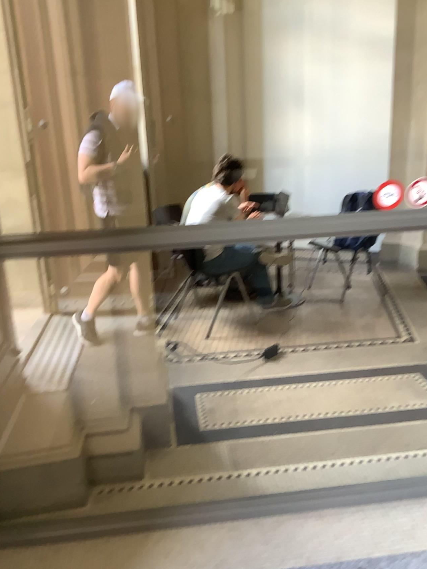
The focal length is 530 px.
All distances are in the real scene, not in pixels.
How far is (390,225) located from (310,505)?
116 cm

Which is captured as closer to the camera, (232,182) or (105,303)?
(105,303)

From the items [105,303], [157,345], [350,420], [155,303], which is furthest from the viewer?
[155,303]

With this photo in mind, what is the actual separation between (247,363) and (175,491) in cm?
132

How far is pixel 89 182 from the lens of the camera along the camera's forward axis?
2122 mm

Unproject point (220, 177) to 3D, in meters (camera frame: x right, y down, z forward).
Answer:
(0.05, -0.79, 3.93)

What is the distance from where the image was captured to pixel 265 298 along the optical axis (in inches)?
169

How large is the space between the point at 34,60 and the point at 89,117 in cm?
29

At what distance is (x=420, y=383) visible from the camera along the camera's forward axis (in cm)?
313

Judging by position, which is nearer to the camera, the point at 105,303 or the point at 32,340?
the point at 32,340

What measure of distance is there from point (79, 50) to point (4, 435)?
1.52 metres

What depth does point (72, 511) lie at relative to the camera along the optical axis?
7.21ft

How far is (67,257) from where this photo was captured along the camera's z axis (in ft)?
7.03

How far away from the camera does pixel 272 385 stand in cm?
321

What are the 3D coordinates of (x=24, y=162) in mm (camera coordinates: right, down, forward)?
(-675, -436, 1927)

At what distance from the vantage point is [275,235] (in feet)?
5.85

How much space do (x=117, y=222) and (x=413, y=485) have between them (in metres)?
1.65

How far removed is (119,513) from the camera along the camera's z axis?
2132 mm

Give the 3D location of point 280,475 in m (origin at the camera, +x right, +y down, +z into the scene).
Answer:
(0.30, 0.84, 2.35)

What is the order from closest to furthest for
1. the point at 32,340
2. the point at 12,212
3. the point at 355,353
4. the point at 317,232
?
the point at 317,232
the point at 12,212
the point at 32,340
the point at 355,353

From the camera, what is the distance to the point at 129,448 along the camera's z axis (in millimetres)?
2368

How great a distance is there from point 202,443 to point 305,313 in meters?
1.90

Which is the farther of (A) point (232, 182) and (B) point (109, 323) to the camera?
(A) point (232, 182)
